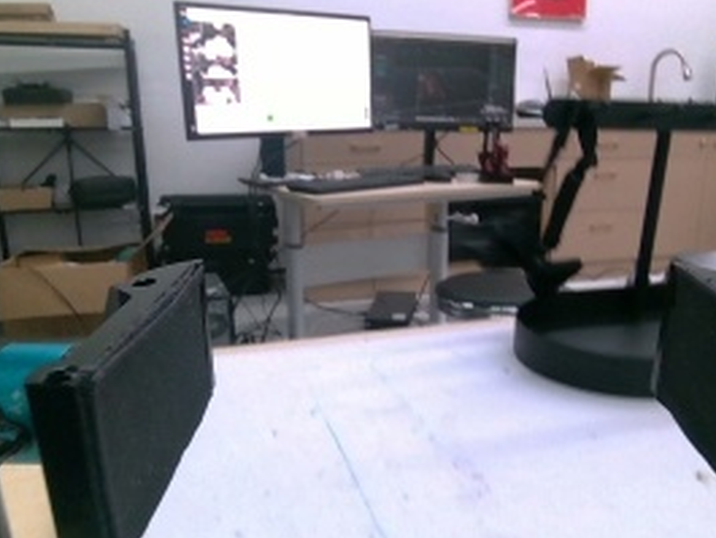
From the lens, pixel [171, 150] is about 3038 millimetres away.
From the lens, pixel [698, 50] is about 3605 millimetres away.
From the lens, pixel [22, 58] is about 2802 millimetres away.
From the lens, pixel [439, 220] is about 2063 millimetres away.
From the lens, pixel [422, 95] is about 1974 millimetres away.
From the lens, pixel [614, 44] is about 3485 millimetres away.
